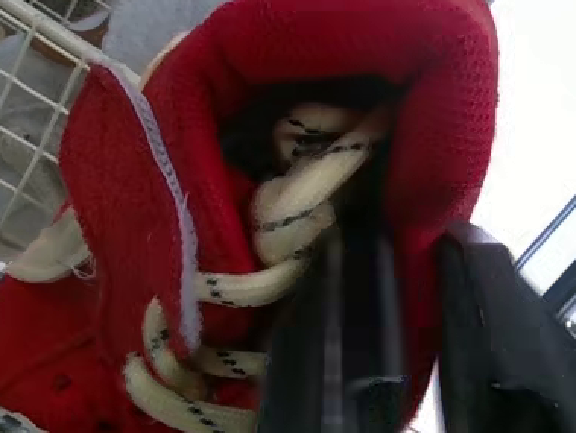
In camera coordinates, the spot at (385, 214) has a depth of 0.084 m.
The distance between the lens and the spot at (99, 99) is 0.094 m.
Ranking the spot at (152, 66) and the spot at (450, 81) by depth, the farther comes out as the spot at (152, 66).
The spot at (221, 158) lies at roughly 0.084 m from the camera.
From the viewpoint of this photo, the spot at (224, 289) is 0.080 m away.
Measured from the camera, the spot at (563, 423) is 0.060 m away.
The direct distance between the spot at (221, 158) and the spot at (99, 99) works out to 0.024 m.
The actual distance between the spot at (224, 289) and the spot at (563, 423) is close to 0.044 m.
